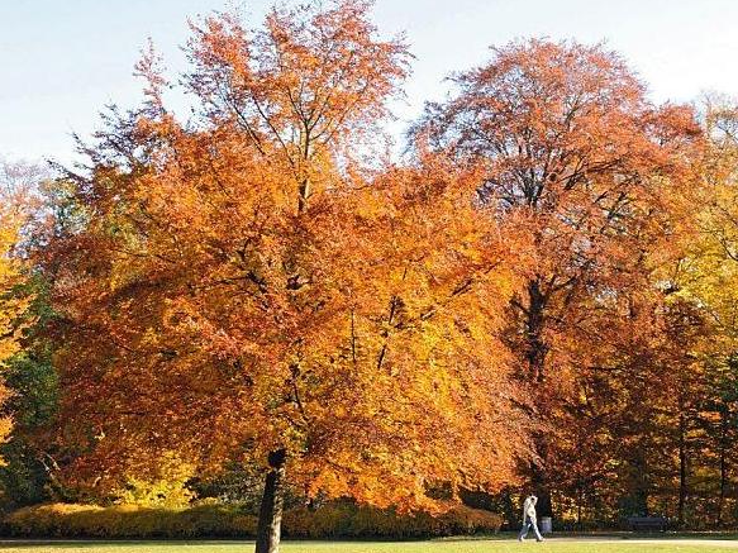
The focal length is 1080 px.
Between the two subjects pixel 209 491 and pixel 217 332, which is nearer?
pixel 217 332

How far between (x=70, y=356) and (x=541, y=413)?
20.4 metres

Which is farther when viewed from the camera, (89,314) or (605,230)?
(605,230)

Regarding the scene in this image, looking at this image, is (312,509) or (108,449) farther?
(312,509)

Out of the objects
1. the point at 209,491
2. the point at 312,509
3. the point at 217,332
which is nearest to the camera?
the point at 217,332

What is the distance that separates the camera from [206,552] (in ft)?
96.1

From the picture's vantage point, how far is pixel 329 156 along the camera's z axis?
72.8ft

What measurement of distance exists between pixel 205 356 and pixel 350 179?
4.79m

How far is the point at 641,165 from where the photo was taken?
39637 millimetres

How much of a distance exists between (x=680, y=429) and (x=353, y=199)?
25374 mm

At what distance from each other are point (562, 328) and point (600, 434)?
487 cm

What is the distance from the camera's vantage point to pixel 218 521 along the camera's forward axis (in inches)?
1539

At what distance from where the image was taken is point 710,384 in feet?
134

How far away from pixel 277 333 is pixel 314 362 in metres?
1.08

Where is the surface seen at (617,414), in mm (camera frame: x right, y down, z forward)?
(9343, 5196, 40673)

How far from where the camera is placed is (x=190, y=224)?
1946 centimetres

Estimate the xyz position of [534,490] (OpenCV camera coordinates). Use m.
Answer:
(6.15, 7.94, 40.07)

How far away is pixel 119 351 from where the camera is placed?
20418 millimetres

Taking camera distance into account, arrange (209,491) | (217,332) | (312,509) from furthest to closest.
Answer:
1. (209,491)
2. (312,509)
3. (217,332)

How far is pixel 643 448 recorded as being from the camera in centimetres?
4123

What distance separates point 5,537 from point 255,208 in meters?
26.5

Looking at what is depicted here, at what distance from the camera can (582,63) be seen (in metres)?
41.3

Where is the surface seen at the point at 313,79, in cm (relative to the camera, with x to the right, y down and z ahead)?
(-112, -398, 2178)
